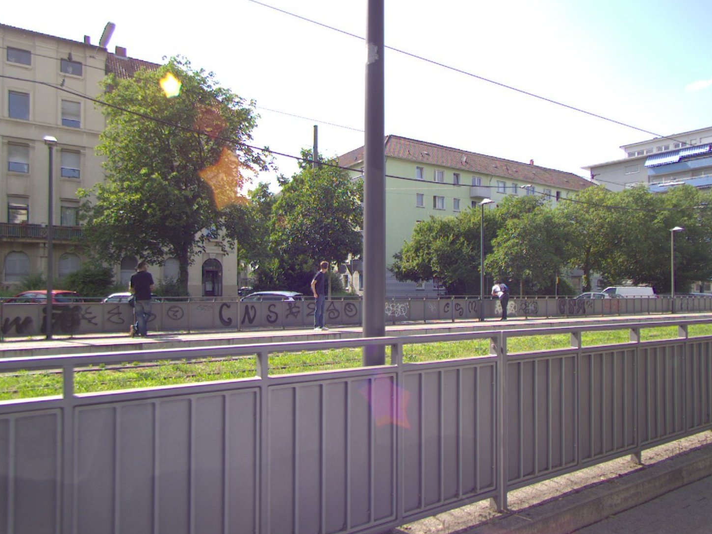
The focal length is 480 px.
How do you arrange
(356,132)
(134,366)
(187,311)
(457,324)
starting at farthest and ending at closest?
(457,324) → (187,311) → (134,366) → (356,132)

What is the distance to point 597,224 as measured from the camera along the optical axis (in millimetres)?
45060

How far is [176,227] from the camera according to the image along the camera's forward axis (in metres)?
24.3

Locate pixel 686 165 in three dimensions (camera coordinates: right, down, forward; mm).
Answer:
(50736, -14978, 78150)

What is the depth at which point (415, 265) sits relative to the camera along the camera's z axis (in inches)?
1584

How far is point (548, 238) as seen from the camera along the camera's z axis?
38.9 metres

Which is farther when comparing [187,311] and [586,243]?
[586,243]

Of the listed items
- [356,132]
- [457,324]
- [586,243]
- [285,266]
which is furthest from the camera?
[586,243]

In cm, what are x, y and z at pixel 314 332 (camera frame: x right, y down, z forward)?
(-107, 163, 1233)

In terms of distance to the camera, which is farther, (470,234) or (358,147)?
(470,234)

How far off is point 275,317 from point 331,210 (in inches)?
454

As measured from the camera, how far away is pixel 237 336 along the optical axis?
1115 centimetres

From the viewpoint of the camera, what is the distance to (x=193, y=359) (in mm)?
9671

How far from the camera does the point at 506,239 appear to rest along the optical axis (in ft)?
110

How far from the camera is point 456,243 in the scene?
38.5 metres

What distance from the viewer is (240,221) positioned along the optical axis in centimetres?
2368

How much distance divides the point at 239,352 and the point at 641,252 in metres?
47.0

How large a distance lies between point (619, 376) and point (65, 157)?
38134 mm

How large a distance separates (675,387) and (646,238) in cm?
4877

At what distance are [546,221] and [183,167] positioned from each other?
1107 inches

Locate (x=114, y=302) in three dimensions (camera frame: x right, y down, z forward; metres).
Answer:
(-6.11, 0.86, 11.83)

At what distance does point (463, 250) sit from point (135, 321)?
2993 centimetres

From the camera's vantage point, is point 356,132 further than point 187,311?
No
